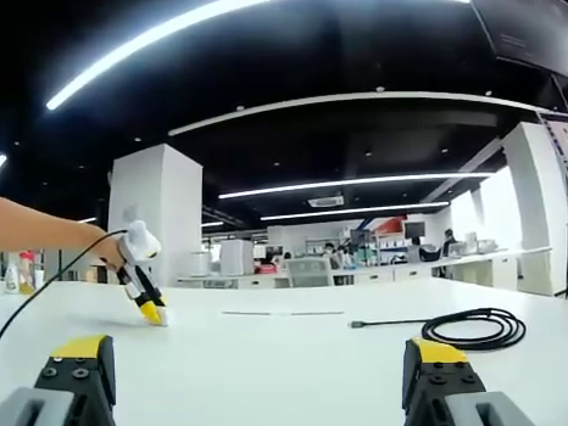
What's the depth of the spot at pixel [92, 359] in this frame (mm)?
67 mm
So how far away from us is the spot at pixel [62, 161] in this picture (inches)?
122.9 in
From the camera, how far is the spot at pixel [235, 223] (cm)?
570.6 cm
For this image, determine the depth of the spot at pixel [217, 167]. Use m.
4.570 m
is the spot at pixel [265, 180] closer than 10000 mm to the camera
yep
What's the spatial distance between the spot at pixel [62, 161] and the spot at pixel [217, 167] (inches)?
114.7 in
